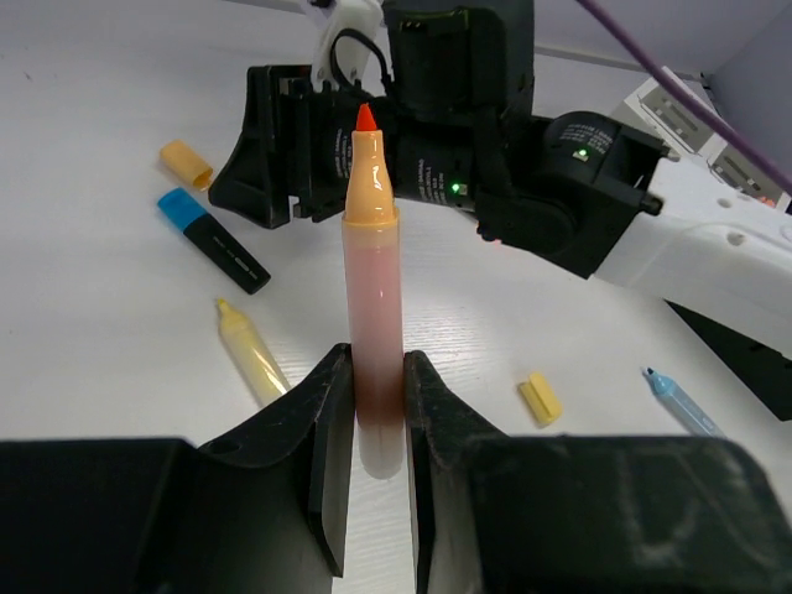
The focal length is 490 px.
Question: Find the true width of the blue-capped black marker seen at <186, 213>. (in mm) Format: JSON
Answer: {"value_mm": 25}

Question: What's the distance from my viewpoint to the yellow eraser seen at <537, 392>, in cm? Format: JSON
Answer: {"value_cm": 42.3}

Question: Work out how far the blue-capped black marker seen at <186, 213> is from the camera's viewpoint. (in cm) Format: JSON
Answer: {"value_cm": 38.2}

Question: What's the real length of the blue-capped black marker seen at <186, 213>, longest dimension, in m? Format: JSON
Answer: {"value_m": 0.106}

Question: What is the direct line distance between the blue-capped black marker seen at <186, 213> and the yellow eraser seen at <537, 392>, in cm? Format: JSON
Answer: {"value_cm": 32.9}

